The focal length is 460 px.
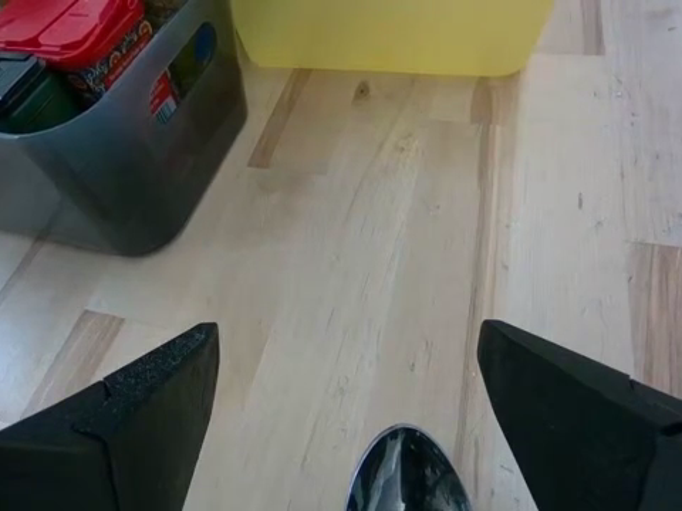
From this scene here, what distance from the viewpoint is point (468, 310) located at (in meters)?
0.183

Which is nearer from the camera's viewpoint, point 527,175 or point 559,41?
point 527,175

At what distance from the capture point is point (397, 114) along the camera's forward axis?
0.826 feet

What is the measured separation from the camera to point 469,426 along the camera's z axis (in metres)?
0.158

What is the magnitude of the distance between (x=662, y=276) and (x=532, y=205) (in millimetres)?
56

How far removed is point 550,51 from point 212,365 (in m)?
0.266

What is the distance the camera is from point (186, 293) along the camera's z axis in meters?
0.197

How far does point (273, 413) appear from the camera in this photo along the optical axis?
0.165m

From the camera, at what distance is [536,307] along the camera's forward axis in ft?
0.593

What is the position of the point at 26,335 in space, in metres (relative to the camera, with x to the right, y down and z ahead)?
(-0.138, 0.035, 0.191)

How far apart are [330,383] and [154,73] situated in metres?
0.138

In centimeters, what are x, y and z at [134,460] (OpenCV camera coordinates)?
(-3.0, 3.0, 6.4)

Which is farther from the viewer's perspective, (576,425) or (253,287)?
(253,287)

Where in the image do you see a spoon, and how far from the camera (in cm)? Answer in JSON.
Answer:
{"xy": [402, 476], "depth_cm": 13.0}

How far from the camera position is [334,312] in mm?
186

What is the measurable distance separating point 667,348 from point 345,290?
0.116 metres

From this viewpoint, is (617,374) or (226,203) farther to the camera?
(226,203)

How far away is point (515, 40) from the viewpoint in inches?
9.66
